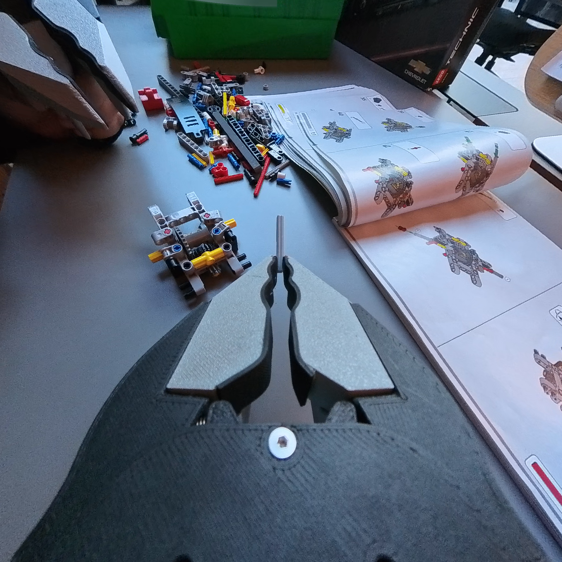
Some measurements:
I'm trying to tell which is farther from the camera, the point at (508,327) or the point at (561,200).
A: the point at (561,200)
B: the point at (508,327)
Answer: A
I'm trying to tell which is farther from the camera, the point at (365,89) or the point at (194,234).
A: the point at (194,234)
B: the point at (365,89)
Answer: B
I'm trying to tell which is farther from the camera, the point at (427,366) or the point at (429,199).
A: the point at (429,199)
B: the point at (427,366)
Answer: A
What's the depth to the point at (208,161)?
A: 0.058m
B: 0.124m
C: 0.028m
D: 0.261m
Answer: D
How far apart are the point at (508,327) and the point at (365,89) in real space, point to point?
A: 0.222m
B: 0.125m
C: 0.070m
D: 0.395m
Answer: D
